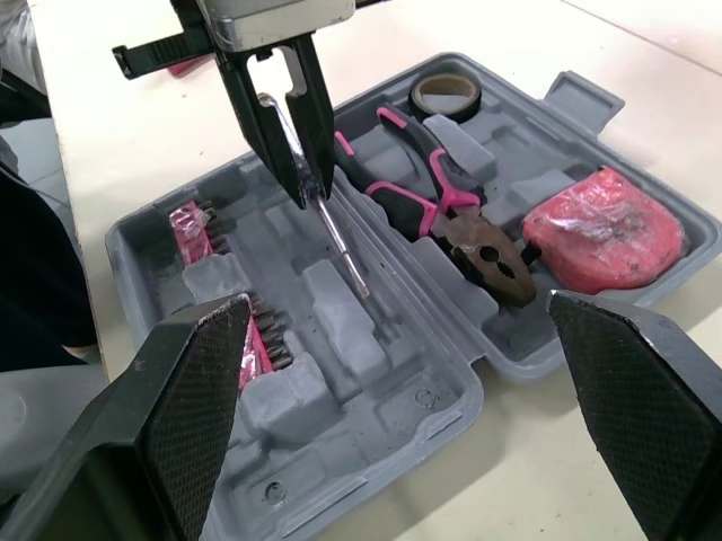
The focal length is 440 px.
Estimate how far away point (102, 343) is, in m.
0.23
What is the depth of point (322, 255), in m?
0.22
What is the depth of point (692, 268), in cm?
17.7
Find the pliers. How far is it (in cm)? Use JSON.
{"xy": [480, 248], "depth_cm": 20.1}
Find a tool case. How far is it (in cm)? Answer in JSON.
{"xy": [379, 388], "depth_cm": 18.2}
